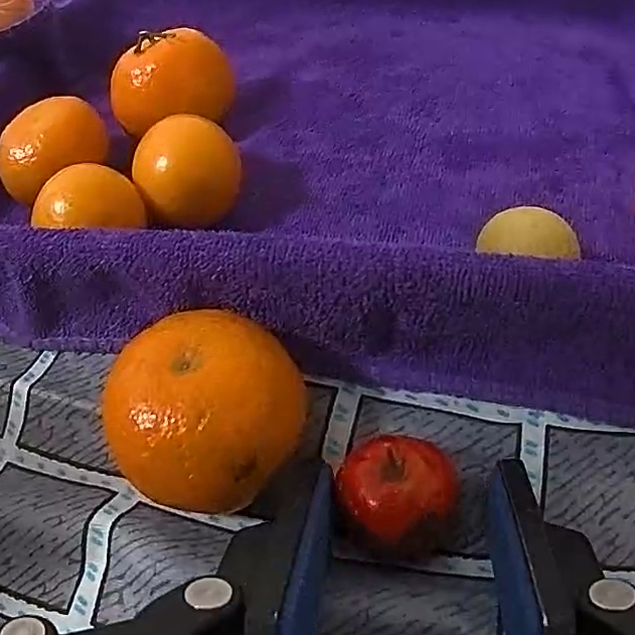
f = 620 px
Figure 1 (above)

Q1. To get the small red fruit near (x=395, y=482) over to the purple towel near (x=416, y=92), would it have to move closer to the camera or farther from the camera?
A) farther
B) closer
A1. A)

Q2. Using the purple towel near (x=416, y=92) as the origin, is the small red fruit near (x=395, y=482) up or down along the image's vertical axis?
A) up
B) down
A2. B)

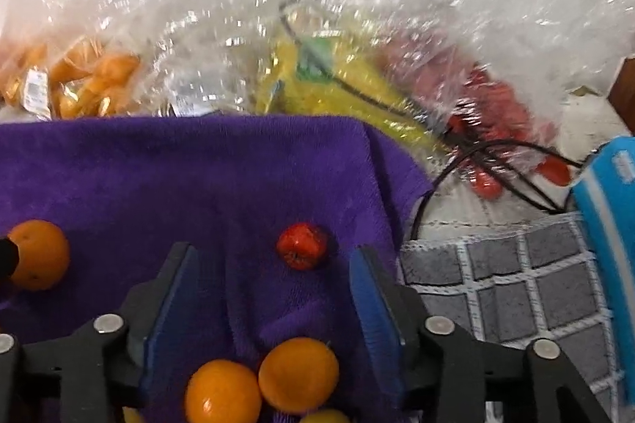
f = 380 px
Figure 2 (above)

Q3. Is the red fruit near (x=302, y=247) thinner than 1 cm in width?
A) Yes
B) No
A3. B)

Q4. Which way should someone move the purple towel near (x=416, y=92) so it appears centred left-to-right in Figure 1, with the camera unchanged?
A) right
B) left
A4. B)

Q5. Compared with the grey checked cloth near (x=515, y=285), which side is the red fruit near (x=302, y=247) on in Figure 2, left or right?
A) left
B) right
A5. A)

